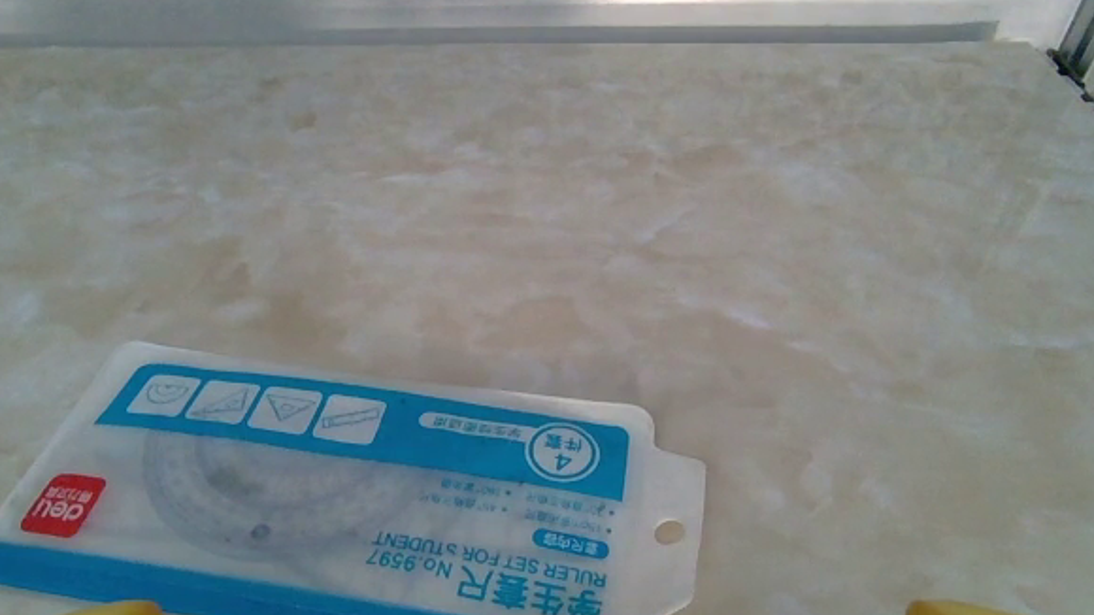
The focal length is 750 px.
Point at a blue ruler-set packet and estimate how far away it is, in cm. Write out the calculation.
Pixel: (364, 504)
Endpoints: (48, 445), (695, 569)
Size in the image = √((695 − 48)² + (569 − 445)²) = 659 px
Actual size ≈ 18.8 cm
Distance = focal length × actual size ÷ size in the image = 750 × 18.8 ÷ 659 = 21.4 cm
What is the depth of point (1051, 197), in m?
0.297
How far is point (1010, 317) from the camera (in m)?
0.249
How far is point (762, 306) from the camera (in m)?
0.256
